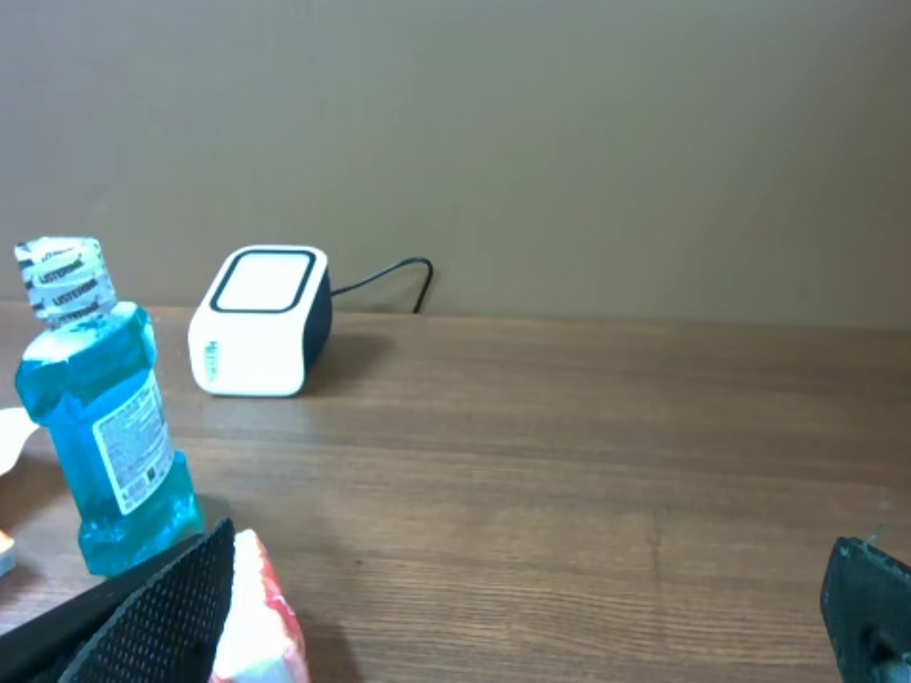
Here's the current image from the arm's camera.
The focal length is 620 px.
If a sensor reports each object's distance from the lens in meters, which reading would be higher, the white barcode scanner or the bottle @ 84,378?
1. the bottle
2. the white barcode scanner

2

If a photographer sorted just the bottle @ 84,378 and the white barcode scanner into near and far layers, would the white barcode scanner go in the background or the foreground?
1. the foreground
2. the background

2

